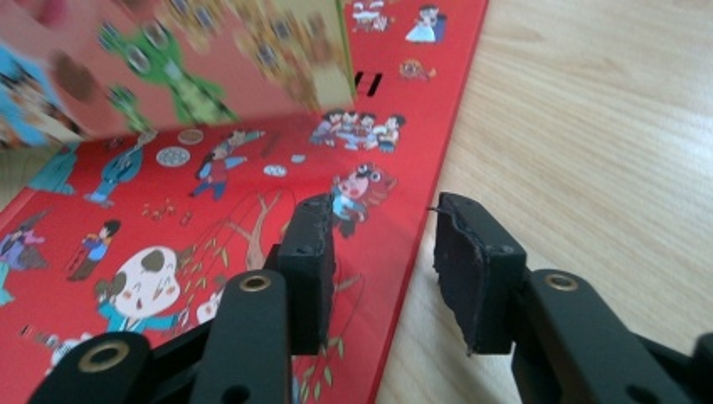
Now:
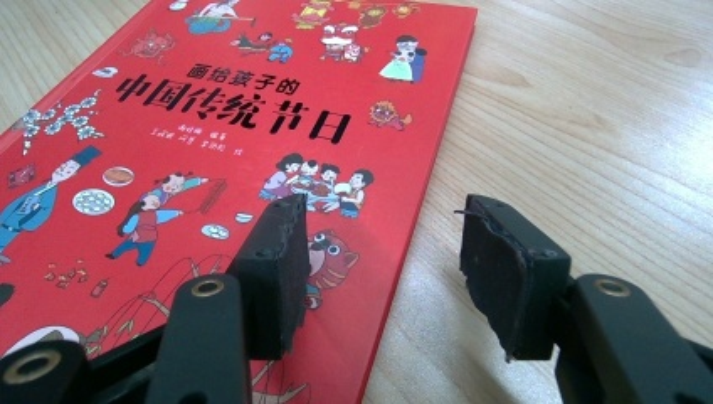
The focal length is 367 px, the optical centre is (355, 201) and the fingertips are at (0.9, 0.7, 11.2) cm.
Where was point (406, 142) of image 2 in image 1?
[432, 91]
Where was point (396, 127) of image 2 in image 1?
[422, 79]
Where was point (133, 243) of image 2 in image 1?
[209, 184]
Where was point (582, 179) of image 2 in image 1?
[593, 112]
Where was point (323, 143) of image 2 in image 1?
[360, 97]
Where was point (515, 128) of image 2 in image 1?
[530, 76]
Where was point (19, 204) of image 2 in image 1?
[114, 163]
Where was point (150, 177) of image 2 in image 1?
[217, 135]
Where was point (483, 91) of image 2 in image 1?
[500, 48]
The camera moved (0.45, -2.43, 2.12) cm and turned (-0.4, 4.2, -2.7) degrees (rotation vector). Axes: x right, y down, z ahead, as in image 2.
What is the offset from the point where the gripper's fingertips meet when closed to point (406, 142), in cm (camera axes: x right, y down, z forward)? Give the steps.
Match in image 1: (432, 91)
Lens distortion: small
With the camera's turn undone = (432, 91) rotated by (0.4, -4.2, 2.7) degrees = (409, 93)
Shift in y = 93 - 142 = -49 px
Pixels from centre = 93 - 201 = -108 px
Depth = (focal length * move down - pixels from centre * move ahead) / shift = (367 * (-2.43) - (-108) * 2.12) / (-49) = (-891.81 - (-228.96)) / (-49) = -662.85 / (-49) = 13.5 cm
Right of the camera = (x - centre x) * depth / focal length = (406 - 355) * 13.5 / 367 = 1.9 cm
Down from the camera = (y - centre y) * depth / focal length = (142 - 201) * 13.5 / 367 = -2.2 cm
From the fingertips = (right, down, depth) - fingertips = (1.9, -2.2, 13.5) - (0.9, 0.7, 11.2) = (1.0, -2.9, 2.3) cm
Would the fingertips close on that exact spot? no
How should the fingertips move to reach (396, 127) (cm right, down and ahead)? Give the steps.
Match in image 1: (422, 79)
Lens distortion: small
With the camera's turn undone = (422, 79) rotated by (0.4, -4.2, 2.7) degrees = (400, 80)
Shift in y = 80 - 127 = -47 px
Pixels from centre = 80 - 201 = -121 px
Depth = (focal length * move down - pixels from centre * move ahead) / shift = (367 * (-2.43) - (-121) * 2.12) / (-47) = (-891.81 - (-256.52)) / (-47) = -635.29 / (-47) = 13.5 cm
Right of the camera = (x - centre x) * depth / focal length = (396 - 355) * 13.5 / 367 = 1.5 cm
Down from the camera = (y - centre y) * depth / focal length = (127 - 201) * 13.5 / 367 = -2.7 cm
From the fingertips = (right, down, depth) - fingertips = (1.5, -2.7, 13.5) - (0.9, 0.7, 11.2) = (0.6, -3.4, 2.3) cm
Would the fingertips close on that exact spot? no
